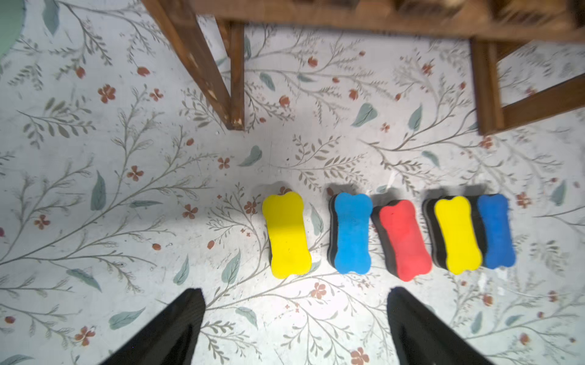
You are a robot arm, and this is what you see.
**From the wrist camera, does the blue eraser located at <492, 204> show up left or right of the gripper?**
Right

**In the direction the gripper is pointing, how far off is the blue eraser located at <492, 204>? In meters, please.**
About 0.113 meters

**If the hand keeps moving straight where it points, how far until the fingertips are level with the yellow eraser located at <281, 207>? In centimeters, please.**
About 9.5 centimeters

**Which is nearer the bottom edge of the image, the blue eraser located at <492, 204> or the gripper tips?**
The gripper tips

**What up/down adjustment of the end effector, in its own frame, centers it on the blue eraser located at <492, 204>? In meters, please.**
0.025 meters down

